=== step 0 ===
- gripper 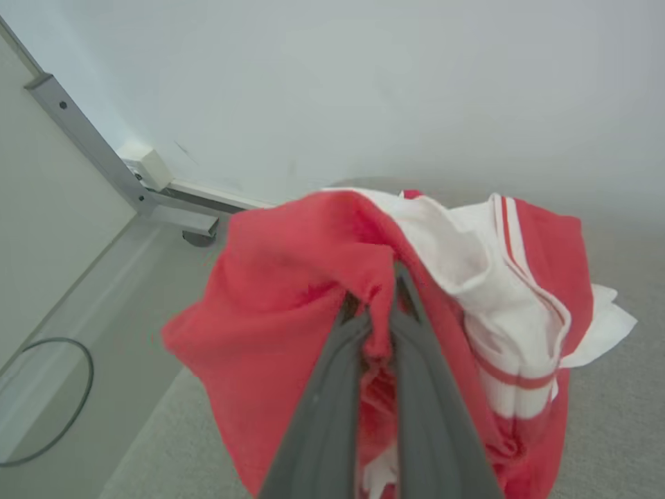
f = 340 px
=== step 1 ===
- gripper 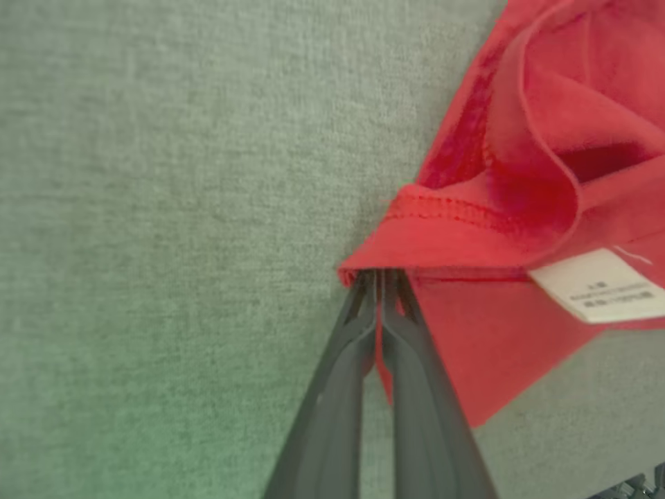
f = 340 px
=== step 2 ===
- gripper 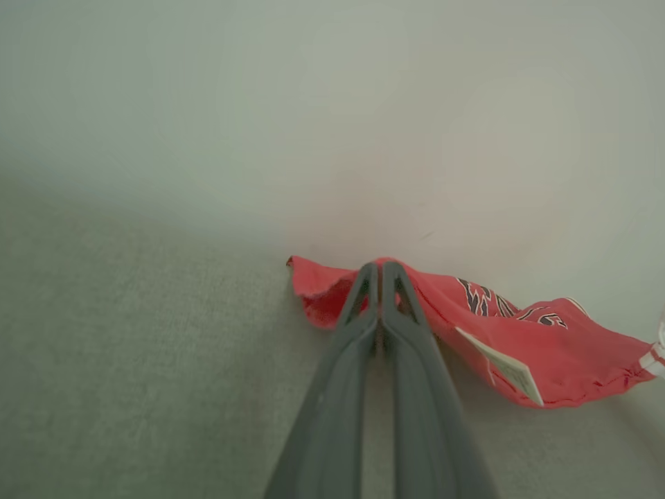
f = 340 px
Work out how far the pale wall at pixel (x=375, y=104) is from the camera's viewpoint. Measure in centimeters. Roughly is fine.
around 33 cm

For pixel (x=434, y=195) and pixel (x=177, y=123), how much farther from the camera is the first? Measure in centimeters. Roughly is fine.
around 5 cm

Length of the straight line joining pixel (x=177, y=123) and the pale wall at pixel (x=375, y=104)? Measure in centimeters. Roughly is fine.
around 19 cm

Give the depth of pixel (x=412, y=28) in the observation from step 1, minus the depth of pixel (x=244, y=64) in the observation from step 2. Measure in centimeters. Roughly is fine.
-19 cm

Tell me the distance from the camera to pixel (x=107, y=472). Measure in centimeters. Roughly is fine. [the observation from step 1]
around 8 cm

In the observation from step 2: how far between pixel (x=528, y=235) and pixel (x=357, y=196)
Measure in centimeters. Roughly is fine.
around 25 cm

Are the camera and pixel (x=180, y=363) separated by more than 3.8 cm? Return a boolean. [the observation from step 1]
true

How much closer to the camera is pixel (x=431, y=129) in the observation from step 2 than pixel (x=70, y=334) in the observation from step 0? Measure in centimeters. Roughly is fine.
40 cm

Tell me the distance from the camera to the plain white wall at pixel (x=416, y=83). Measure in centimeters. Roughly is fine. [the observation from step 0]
around 40 cm

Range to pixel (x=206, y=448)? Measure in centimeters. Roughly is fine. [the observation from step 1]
around 9 cm

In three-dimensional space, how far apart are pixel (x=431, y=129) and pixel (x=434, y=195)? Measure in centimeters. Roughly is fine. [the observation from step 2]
around 8 cm

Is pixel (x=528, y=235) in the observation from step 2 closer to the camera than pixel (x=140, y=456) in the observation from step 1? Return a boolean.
false

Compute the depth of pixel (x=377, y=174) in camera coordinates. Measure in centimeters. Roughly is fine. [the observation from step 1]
around 11 cm

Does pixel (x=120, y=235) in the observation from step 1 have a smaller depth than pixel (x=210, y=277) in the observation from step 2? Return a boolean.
true

